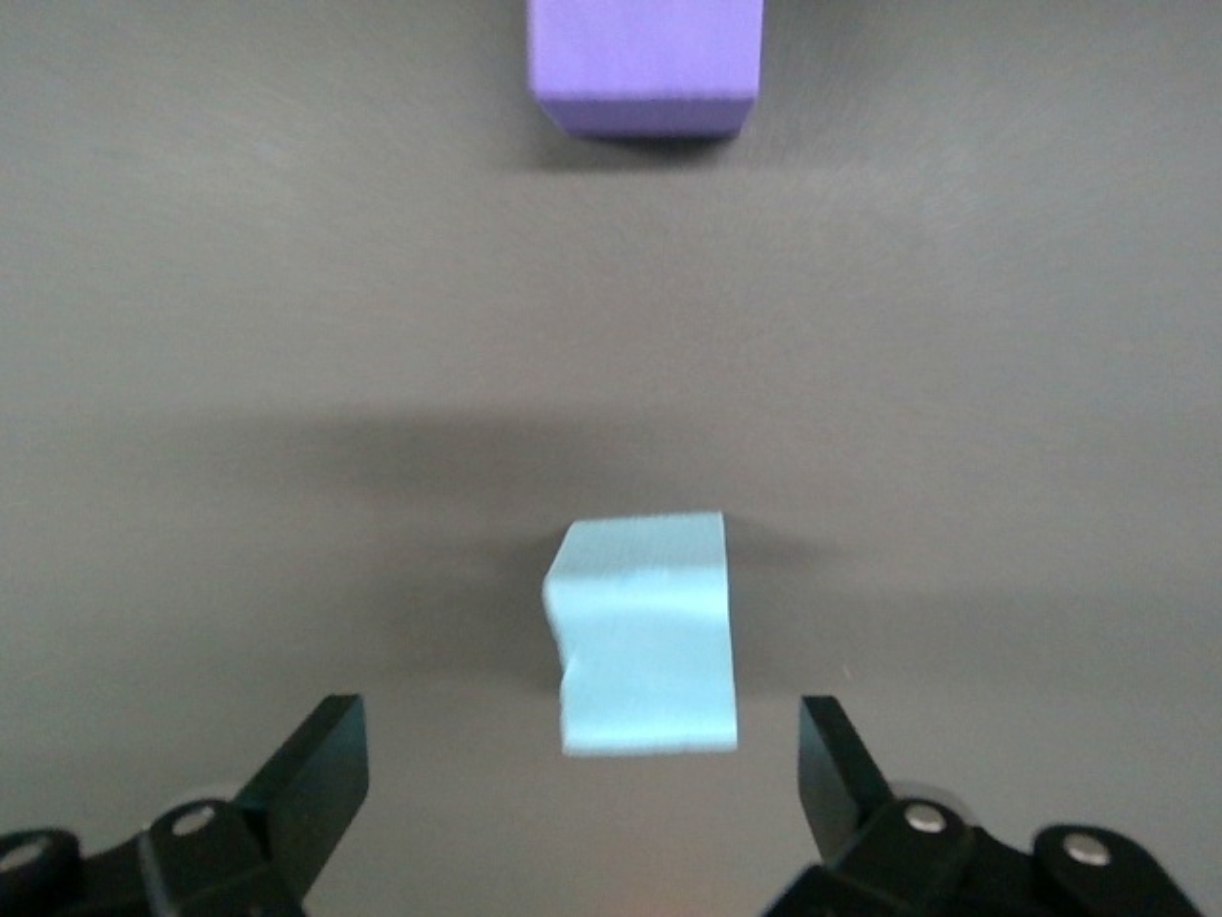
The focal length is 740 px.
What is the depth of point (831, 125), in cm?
25.2
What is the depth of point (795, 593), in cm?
29.5
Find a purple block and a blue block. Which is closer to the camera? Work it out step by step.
Purple block: pixel (621, 67), depth ≈ 19.9 cm
Blue block: pixel (634, 587), depth ≈ 23.4 cm
Comparison: 19.9 < 23.4
Closer: purple block
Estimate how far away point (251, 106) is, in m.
0.265
